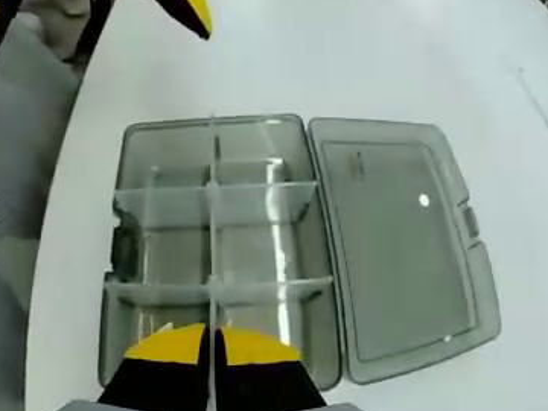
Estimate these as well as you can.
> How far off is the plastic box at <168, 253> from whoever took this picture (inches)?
8 in
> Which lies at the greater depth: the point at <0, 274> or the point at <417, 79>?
the point at <417, 79>
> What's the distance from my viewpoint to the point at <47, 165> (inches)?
9 in
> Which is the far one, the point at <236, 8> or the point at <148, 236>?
the point at <236, 8>
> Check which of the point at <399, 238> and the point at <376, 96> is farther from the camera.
the point at <376, 96>
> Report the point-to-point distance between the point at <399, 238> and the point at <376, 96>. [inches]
6 in
